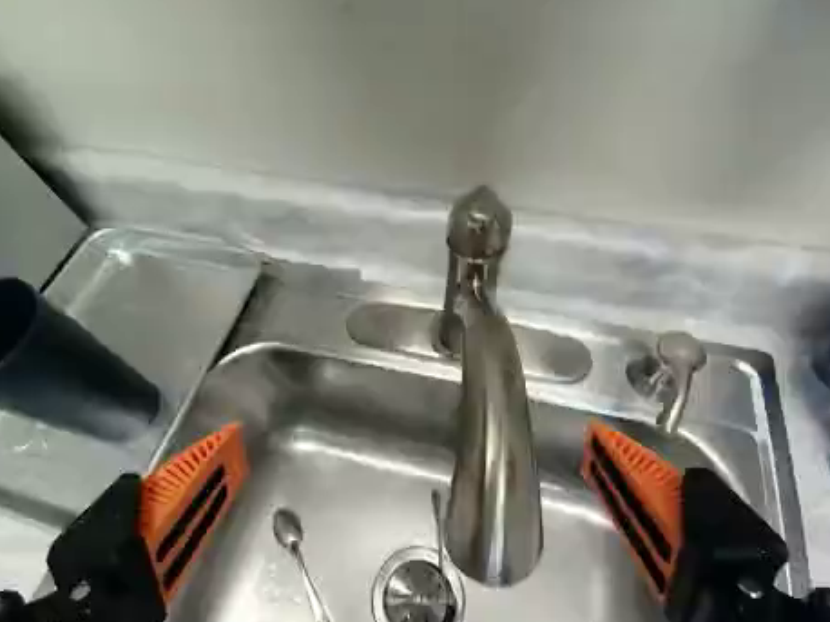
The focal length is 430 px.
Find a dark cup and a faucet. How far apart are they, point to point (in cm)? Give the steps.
Dark cup: at (37, 359), depth ≈ 30.4 cm
Faucet: at (492, 443), depth ≈ 21.6 cm
Offset across the image ≈ 30.7 cm
Depth offset = 30.4 - 21.6 = 8.8 cm
Total distance = sqrt(offset across the image^2 + depth offset^2) = sqrt(30.7^2 + 8.8^2) = 31.9 cm
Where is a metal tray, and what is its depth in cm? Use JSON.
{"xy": [160, 271], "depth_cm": 54.0}
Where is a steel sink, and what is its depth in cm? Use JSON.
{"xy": [305, 479], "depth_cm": 60.4}
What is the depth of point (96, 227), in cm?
56.6
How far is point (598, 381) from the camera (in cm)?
44.2
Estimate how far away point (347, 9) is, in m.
0.314
